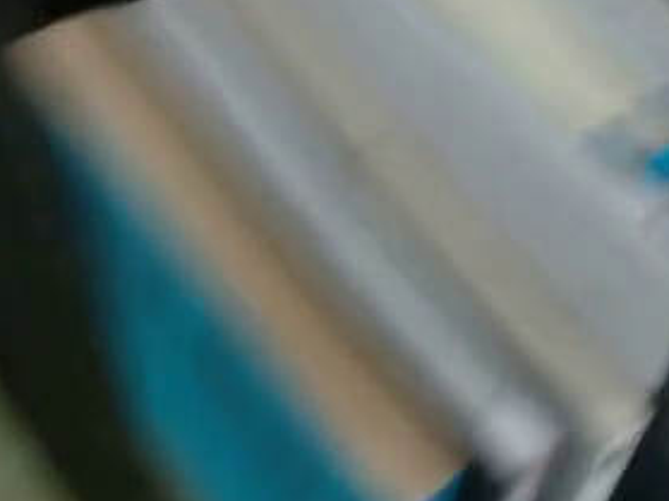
I need to know if the spot at (598,439) is closer than 80 centimetres to the camera. (Y/N) -> Y
I want to know how far the spot at (382,358) is from the camera. Measure in cm. A rough figure will do. Write numbers in words. -> thirty-four centimetres
how far away is the spot at (17,336) from the camera in this shot
Measure in cm. A rough figure will do. Write numbers in words. -> fifty-four centimetres
Give me the depth of the spot at (451,430). Measure in cm. A rough figure will do. Write numbers in words. -> thirty-three centimetres
